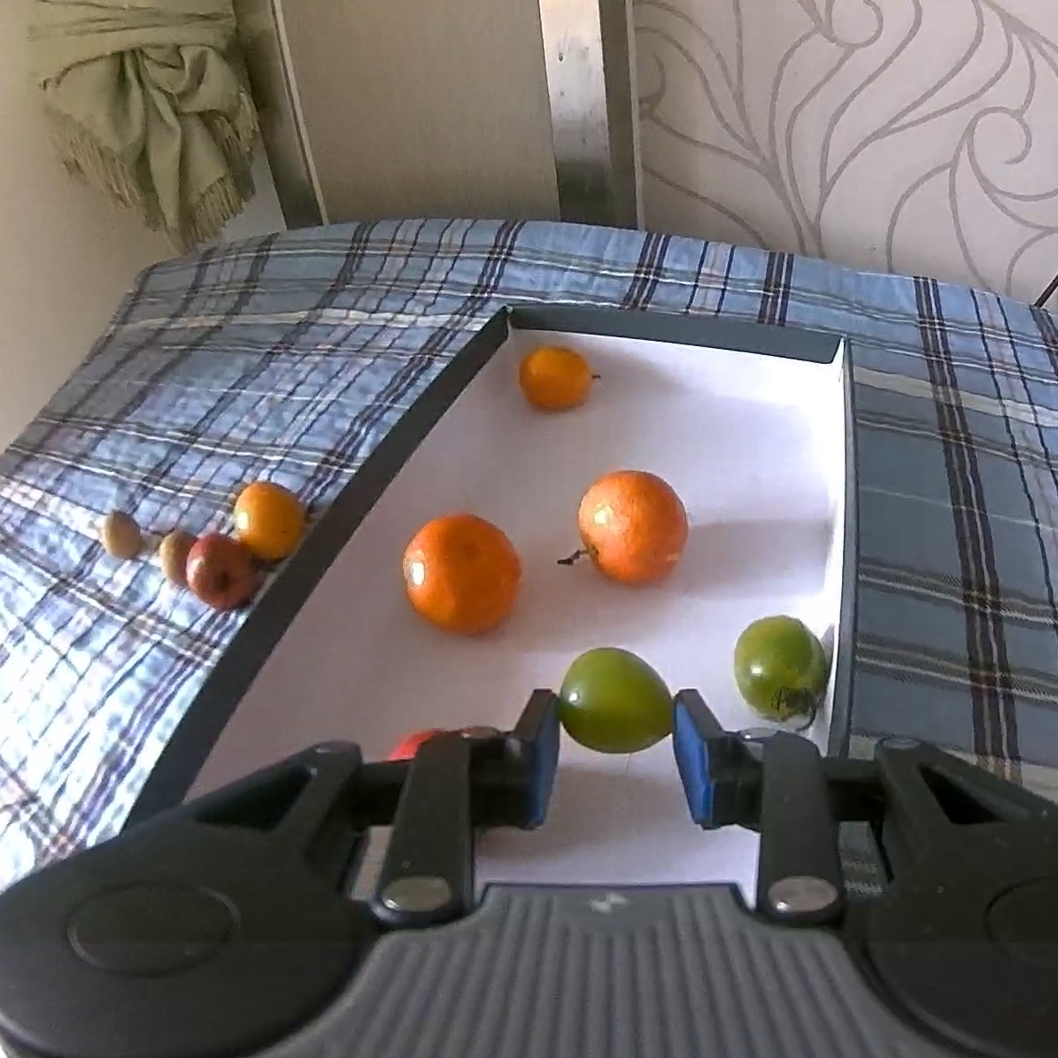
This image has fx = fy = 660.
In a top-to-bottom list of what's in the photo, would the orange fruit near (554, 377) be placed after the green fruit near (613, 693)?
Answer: no
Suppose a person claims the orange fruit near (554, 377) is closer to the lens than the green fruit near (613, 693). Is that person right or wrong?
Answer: wrong
